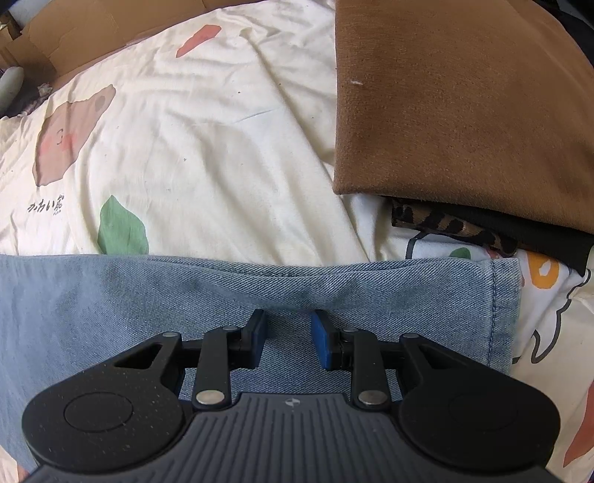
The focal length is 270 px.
Q1. Of the printed bedsheet at (x=208, y=148) and the brown garment at (x=463, y=100), which one is farther from the camera?
A1. printed bedsheet

Q2. Which is nearest the camera out of the spot at pixel (x=152, y=290) and the spot at pixel (x=158, y=169)?
A2. spot at pixel (x=152, y=290)

Q3. In terms of distance to the camera, which is greater: the spot at pixel (x=151, y=140) or the spot at pixel (x=510, y=200)?
A3. spot at pixel (x=151, y=140)

Q4. How distant is the printed bedsheet at (x=208, y=148) from the brown garment at (x=463, y=100)? Use m.
A4. 0.185

Q5. So how far away from us is the spot at pixel (x=104, y=334) in this picture? Use m.
A5. 0.161

Q6. Tell me the distance between the camera and the spot at pixel (x=224, y=164). Use m.
A6. 0.195

Q7. How distant is the spot at pixel (x=152, y=290) from the spot at pixel (x=510, y=200)? Use m.
A7. 0.225

